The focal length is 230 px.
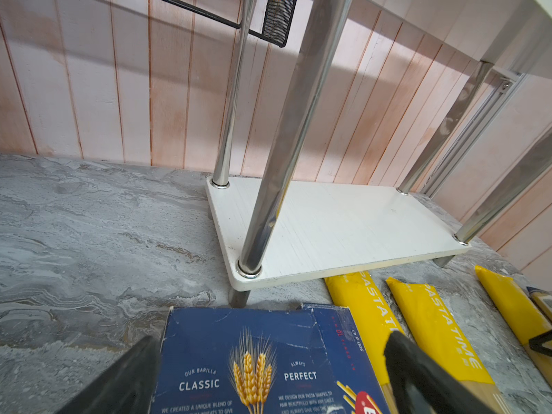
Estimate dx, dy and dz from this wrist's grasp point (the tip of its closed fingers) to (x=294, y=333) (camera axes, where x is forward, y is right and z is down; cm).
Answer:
(11.2, 1.8, 5.4)

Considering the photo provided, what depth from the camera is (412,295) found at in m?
0.357

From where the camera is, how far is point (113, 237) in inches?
12.21

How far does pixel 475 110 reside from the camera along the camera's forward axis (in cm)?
69.4

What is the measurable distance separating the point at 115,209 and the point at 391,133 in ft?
2.155

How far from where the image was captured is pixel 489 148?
0.681 meters

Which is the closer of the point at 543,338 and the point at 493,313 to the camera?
the point at 543,338

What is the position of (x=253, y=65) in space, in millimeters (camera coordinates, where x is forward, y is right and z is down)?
(436, -43, -247)

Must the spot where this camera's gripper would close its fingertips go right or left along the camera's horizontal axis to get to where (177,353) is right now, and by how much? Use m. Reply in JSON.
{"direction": "left", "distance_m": 0.072}

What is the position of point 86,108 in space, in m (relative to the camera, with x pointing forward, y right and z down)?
(0.395, -0.325, -0.158)

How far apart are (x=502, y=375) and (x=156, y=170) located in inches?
24.93

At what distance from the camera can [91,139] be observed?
42.1cm

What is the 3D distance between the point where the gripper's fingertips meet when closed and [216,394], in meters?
0.102

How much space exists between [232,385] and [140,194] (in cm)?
33.0

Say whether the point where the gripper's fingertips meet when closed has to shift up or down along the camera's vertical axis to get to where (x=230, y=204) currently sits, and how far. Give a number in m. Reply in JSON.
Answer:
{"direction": "up", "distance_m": 0.055}

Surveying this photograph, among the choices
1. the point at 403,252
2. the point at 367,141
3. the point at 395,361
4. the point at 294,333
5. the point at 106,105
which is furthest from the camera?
the point at 367,141

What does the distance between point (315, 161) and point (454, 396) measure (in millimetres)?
570

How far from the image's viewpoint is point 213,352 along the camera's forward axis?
0.178 meters

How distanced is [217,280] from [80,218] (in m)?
0.209

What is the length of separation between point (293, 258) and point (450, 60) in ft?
2.063

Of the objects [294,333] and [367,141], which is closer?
[294,333]

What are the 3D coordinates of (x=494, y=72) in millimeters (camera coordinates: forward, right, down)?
(603, 557, -321)

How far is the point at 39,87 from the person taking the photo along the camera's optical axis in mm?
361

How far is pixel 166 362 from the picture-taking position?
6.47 inches

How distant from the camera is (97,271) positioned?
26.9 cm

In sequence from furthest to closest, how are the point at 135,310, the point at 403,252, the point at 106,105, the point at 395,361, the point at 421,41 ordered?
1. the point at 421,41
2. the point at 106,105
3. the point at 403,252
4. the point at 135,310
5. the point at 395,361
